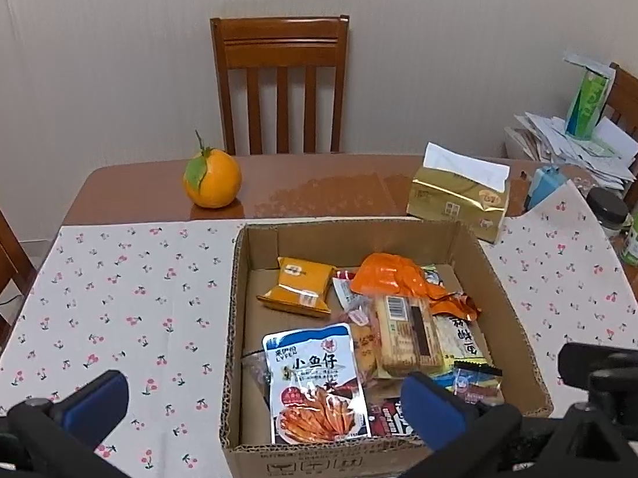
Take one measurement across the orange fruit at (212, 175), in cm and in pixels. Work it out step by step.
True size ≈ 8.0 cm
Edges: (204, 207), (220, 150)
Size in pixels = sqrt((220 - 204)^2 + (207 - 150)^2) = 59 px
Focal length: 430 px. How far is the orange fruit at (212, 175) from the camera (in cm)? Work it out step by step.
Distance = focal length * true size / size in pixels = 430 * 8.0 / 59 = 58.3 cm
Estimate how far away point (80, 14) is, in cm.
103.4
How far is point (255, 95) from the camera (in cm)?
117.9
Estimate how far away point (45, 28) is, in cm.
105.1
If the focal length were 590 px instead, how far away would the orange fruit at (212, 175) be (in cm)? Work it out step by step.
Distance = focal length * true size / size in pixels = 590 * 8.0 / 59 = 80.0 cm
